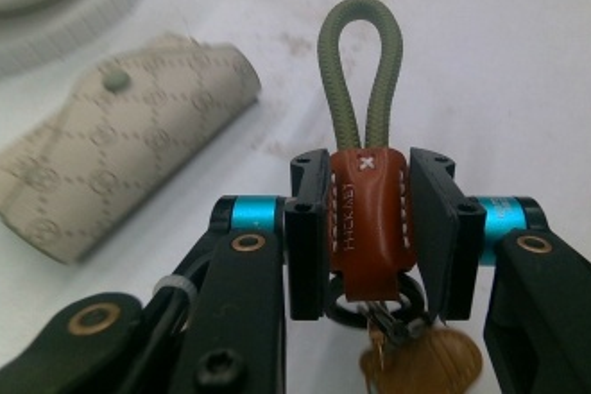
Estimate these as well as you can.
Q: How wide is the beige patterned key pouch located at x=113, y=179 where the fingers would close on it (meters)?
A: 0.052 meters
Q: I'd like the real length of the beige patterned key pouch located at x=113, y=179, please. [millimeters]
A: 102 millimeters
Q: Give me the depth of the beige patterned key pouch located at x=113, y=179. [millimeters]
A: 143 millimeters
